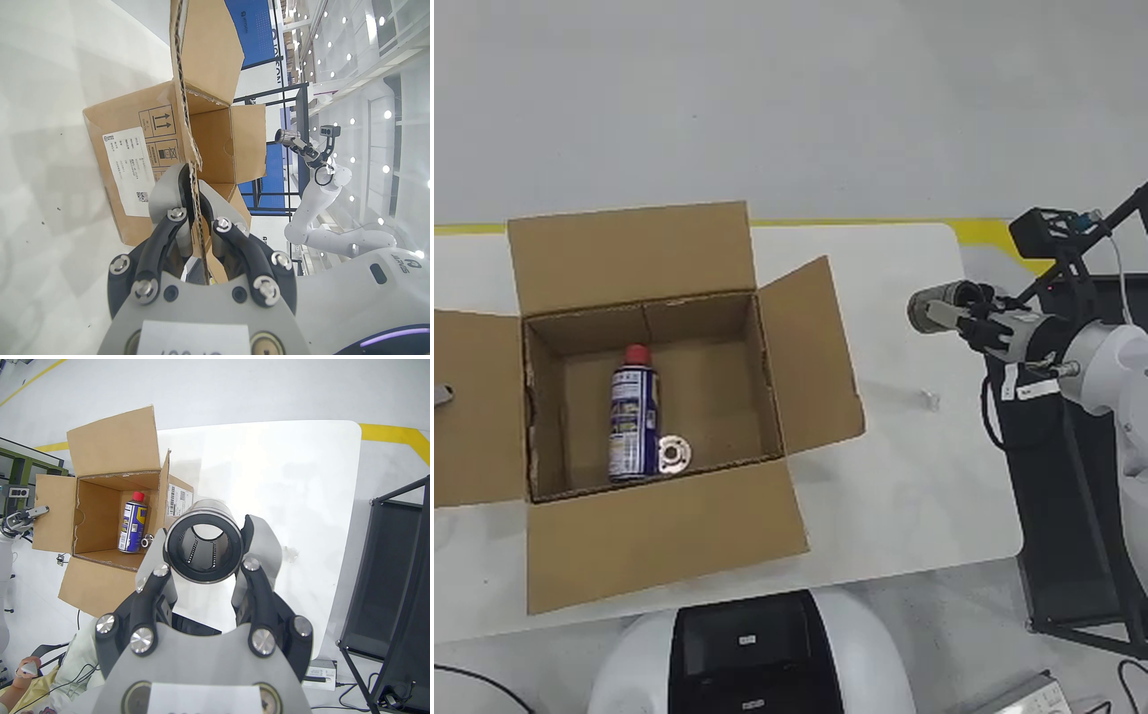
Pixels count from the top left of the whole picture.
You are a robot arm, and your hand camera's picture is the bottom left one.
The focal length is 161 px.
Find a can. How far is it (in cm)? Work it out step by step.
Position in the image: (132, 522)
Edges: (128, 553), (138, 492)
Apparent size = sqrt((138 - 128)**2 + (553 - 492)**2) = 62 px
Real size ~ 19.4 cm
Depth = focal length * real size / apparent size = 161 * 19.4 / 62 = 50.4 cm
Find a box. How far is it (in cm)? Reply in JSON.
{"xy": [53, 516], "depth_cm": 46.4}
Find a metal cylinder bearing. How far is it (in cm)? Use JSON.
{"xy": [204, 547], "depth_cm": 14.7}
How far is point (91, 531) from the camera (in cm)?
50.9
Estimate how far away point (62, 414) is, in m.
1.88
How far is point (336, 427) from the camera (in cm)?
35.5
